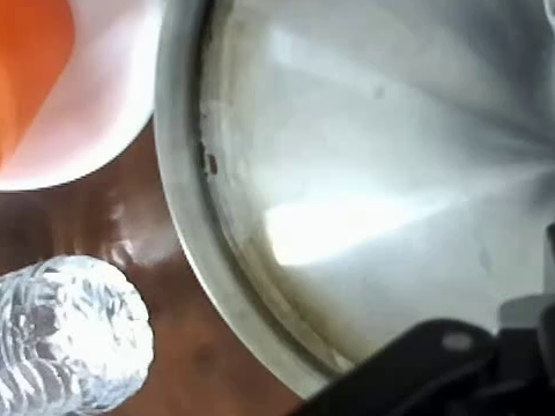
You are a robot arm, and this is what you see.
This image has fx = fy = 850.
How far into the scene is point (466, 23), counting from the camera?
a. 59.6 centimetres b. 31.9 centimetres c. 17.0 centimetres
c
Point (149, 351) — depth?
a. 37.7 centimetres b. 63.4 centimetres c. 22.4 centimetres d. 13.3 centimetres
a
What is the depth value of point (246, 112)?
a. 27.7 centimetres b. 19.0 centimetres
b
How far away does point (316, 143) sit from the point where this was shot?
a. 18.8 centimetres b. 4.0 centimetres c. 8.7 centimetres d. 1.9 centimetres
a
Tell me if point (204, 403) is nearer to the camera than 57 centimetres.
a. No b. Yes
b
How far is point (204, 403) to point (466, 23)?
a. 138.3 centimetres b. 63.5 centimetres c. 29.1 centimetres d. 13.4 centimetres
c
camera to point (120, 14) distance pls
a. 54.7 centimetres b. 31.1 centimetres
b
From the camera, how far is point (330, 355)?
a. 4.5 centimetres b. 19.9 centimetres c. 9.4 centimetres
b
